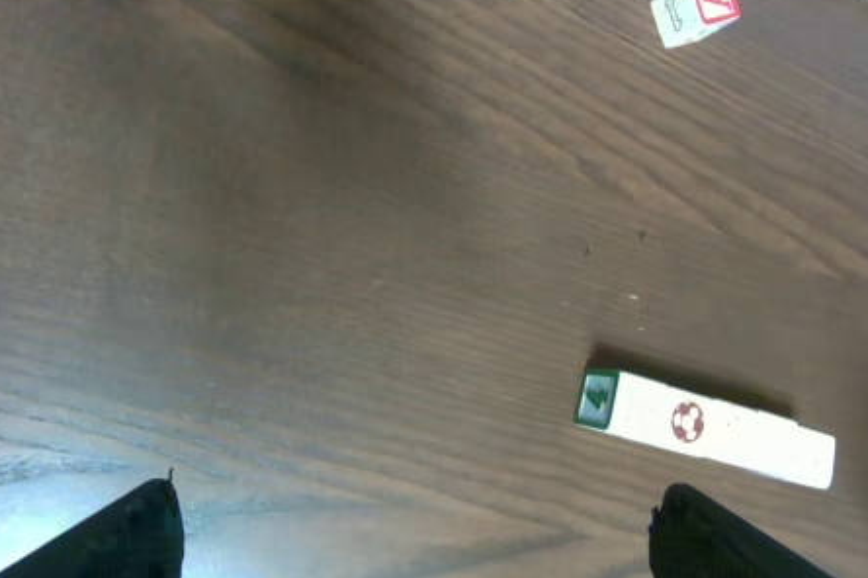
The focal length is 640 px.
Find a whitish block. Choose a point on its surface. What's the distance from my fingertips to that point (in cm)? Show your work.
Where the fingertips would meet: pixel (412, 517), depth ≈ 9.5 cm
Whitish block: pixel (638, 409), depth ≈ 30.2 cm
Ahead = object depth - fingertip depth = 30.2 - 9.5 = 20.7 cm
Right of the fingertips ≈ 10.5 cm
Down from the fingertips ≈ 2.2 cm
Total distance = √(ahead² + right² + down²) = √(20.7² + 10.5² + 2.2²) = 23.3 cm
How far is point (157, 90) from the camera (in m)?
0.265
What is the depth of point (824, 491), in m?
0.385
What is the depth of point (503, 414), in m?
0.312
